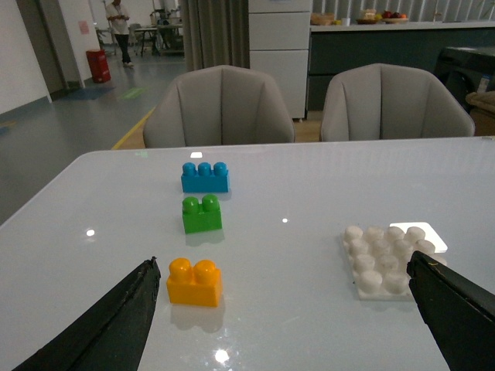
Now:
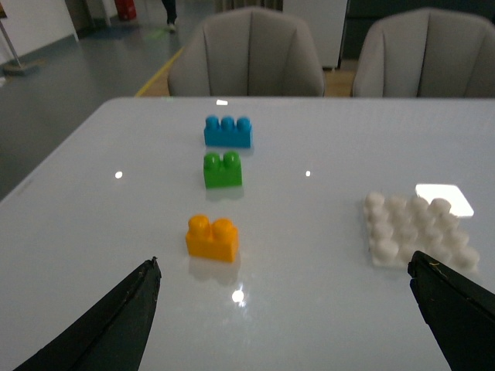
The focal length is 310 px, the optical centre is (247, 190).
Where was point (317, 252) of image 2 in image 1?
[303, 289]
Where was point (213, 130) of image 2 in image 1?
[191, 175]
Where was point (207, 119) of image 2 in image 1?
[184, 166]
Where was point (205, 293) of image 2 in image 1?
[189, 342]
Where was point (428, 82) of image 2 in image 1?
[387, 126]
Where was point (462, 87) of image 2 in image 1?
[418, 129]
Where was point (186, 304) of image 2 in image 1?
[169, 355]
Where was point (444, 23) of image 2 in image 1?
[394, 75]
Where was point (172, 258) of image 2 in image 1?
hidden
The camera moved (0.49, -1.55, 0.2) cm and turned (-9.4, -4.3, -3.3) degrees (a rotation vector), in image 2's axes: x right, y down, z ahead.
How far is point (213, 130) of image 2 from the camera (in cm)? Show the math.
Match in image 1: (191, 175)
Lens distortion: small
With the camera's turn undone = (191, 175) rotated by (9.4, 4.3, 3.3) degrees = (216, 121)
Shift in y = 121 - 130 = -9 px, too small to triangulate
Depth ≈ 61.5 cm
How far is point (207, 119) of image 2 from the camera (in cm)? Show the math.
Match in image 1: (184, 166)
Lens distortion: small
With the camera's turn undone = (184, 166) rotated by (9.4, 4.3, 3.3) degrees = (210, 111)
Shift in y = 111 - 119 = -8 px, too small to triangulate
Depth ≈ 61.3 cm
